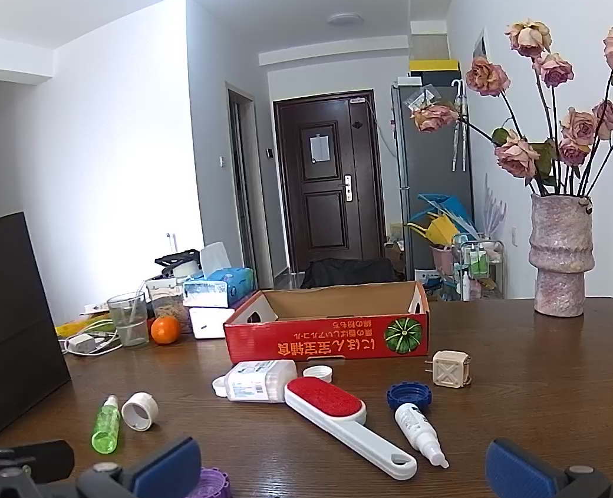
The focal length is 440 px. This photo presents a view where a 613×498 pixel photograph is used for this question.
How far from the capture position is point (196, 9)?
10.388ft

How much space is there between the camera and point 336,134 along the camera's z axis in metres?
5.073

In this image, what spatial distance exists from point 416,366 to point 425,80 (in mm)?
3127

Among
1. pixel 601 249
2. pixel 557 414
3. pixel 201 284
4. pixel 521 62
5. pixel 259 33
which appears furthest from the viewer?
pixel 259 33

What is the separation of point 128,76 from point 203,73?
0.605m

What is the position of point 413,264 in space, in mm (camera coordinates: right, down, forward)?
(845, 111, 3422)

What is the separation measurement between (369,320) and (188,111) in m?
2.841

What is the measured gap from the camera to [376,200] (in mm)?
5100

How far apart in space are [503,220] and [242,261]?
2.488 metres

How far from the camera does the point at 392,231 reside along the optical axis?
16.487 ft

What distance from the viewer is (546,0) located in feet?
4.004

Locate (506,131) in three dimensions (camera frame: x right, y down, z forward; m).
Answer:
(0.342, -0.222, 0.703)

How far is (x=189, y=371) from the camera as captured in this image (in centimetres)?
70.4

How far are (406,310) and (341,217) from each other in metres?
4.376

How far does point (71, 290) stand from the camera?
3485 mm

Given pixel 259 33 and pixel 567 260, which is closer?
pixel 567 260

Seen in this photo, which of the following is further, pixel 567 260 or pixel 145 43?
pixel 145 43

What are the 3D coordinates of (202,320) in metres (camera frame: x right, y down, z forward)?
(-0.211, 0.138, 0.860)

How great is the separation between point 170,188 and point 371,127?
105.93 inches

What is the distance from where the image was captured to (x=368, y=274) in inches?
83.34

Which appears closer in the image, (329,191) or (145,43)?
(145,43)

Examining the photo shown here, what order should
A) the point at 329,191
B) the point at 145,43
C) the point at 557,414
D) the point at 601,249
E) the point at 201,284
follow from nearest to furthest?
the point at 557,414
the point at 201,284
the point at 601,249
the point at 145,43
the point at 329,191

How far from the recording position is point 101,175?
10.701 ft
